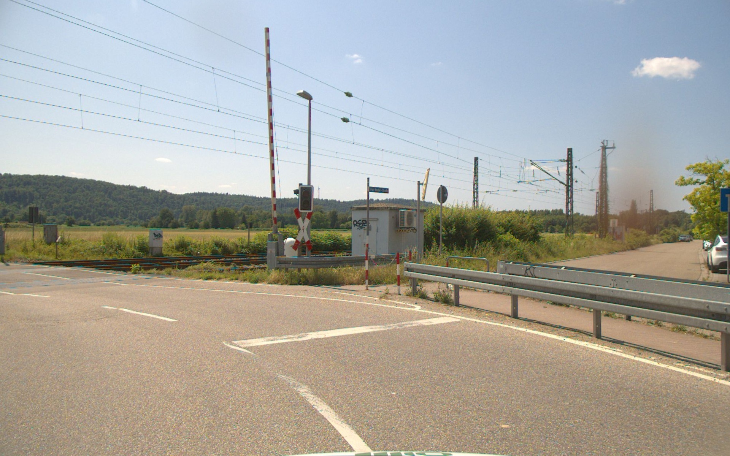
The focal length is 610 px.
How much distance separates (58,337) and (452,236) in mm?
18929

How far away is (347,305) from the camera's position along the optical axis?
489 inches

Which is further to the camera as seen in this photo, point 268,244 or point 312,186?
point 268,244

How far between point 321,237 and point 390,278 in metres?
32.4

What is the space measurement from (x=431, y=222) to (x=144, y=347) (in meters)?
19.9

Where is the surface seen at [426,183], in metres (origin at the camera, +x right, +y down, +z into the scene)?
(1.72, -1.20, 19.01)

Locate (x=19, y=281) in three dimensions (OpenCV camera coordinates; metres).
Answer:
(-10.62, 1.66, 18.57)

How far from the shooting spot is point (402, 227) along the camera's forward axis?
2275cm

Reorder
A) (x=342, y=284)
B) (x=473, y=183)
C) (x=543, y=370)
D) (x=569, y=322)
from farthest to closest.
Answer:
(x=473, y=183) → (x=342, y=284) → (x=569, y=322) → (x=543, y=370)

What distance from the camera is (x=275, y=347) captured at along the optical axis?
7.96m

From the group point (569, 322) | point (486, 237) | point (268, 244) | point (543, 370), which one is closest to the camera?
point (543, 370)

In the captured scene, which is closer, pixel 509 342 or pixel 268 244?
pixel 509 342

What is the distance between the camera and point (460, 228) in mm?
25969

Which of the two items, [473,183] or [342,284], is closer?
[342,284]

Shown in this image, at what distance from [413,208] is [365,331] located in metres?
15.2

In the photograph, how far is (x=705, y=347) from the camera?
783 cm

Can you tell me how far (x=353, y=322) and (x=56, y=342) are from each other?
4.34 m

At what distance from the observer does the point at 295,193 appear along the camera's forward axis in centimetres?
1879

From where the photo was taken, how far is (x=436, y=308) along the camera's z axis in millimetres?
11625

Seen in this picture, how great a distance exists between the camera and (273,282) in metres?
18.3

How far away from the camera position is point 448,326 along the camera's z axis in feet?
31.3

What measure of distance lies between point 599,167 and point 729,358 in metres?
66.0

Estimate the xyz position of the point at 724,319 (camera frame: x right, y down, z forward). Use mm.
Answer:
(3750, 963, 6519)
